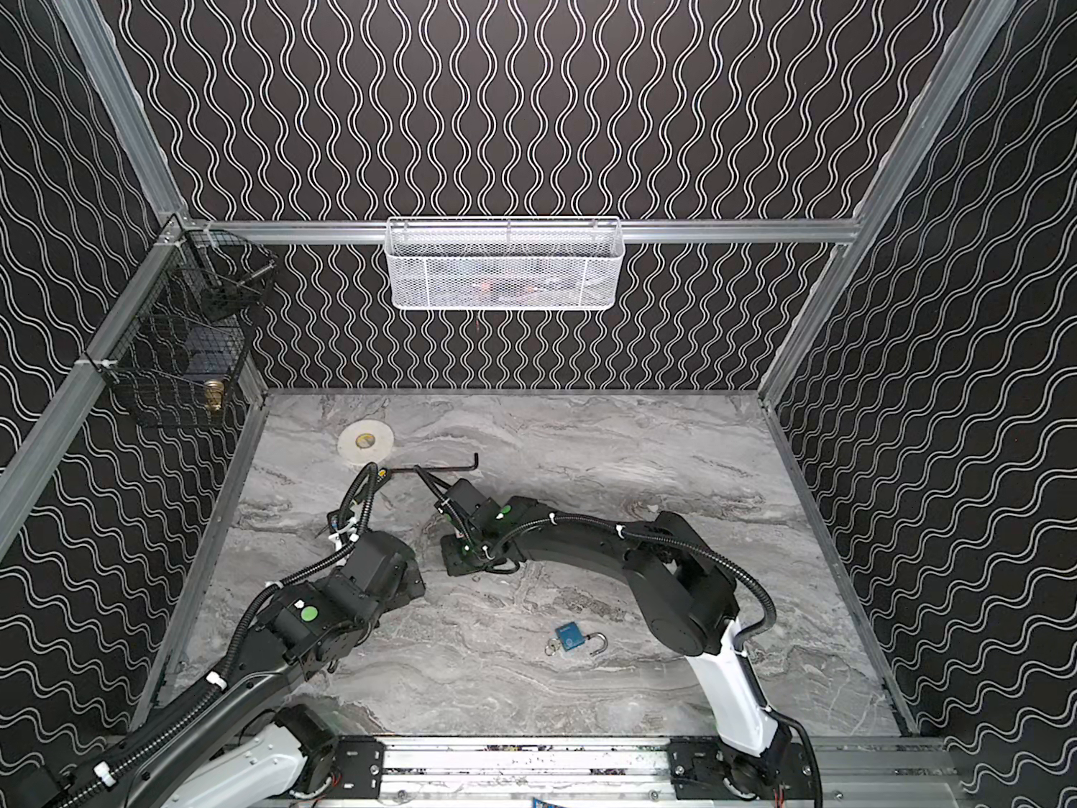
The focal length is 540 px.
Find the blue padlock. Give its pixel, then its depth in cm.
(570, 636), 87.4 cm
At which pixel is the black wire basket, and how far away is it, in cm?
(177, 352), 95.6 cm
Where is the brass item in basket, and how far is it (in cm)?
(214, 389), 82.7 cm
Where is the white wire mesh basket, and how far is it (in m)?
(500, 264), 0.615 m
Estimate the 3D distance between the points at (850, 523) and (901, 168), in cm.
59.4
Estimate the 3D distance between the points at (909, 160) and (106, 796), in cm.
126.5
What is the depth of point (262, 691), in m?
0.480
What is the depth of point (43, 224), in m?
0.659
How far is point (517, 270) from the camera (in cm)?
62.0
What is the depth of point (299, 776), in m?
0.637
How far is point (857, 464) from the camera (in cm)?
96.4
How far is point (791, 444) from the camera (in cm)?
119.2
